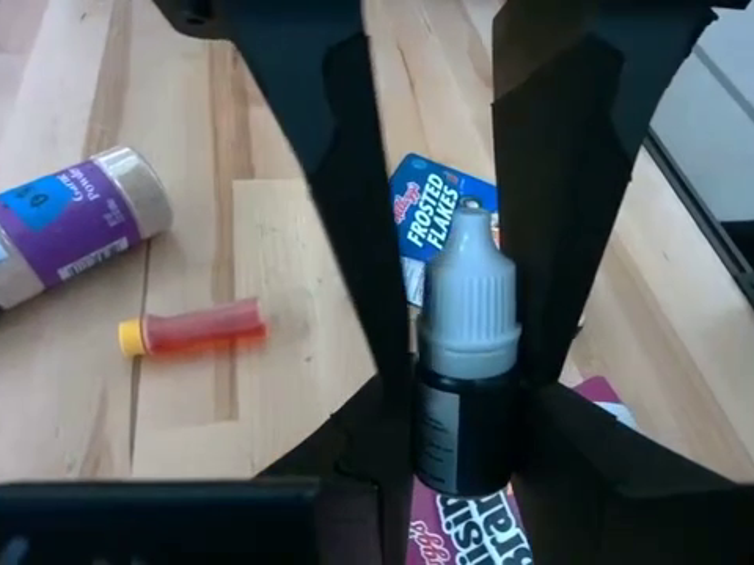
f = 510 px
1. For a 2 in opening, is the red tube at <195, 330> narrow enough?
Yes.
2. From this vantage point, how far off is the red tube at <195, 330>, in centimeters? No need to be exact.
24
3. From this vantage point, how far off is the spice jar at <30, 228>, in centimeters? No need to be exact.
22
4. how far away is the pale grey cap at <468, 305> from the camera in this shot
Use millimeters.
78
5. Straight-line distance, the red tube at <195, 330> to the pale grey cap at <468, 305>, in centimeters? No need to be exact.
20
